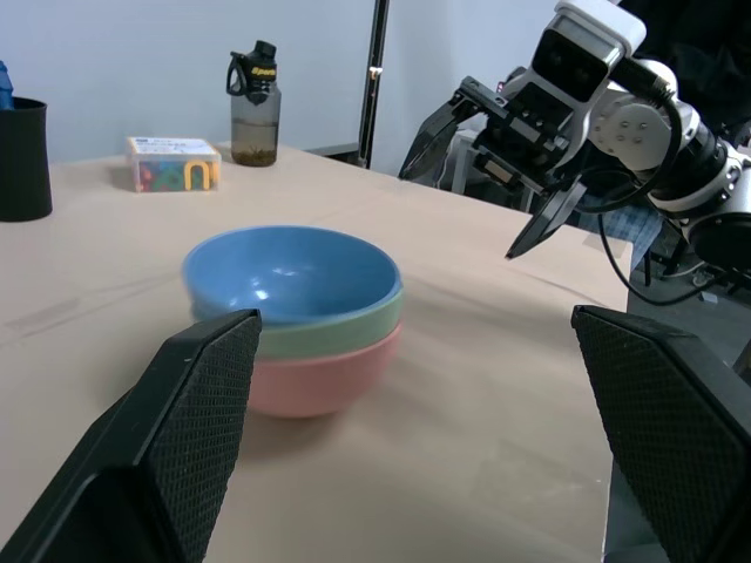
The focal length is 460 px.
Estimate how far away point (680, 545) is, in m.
0.068
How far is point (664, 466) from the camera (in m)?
0.071
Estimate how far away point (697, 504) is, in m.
0.064
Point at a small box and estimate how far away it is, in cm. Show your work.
Position in the image: (173, 163)
Opposite edges: (132, 164), (220, 164)
Size in pixels = 220 - 132 = 88 px
Real size ≈ 11.5 cm
Distance = focal length * real size / size in pixels = 460 * 11.5 / 88 = 60.1 cm
